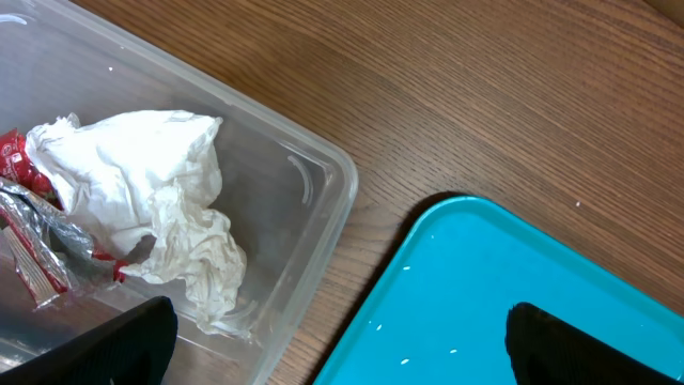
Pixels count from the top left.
Question: In this picture, how far from the camera is the point at (x=644, y=64)? Use inches. Number only.
Answer: 11

Question: Depth reading at the point at (x=330, y=247)? Use inches. Number only.
Answer: 7

Question: camera distance: the point at (x=79, y=281) less than the point at (x=286, y=94)? Reply YES or NO.
Answer: YES

Question: Please give distance of the point at (x=644, y=64) from the point at (x=79, y=281). Use inches. Number only.
Answer: 18

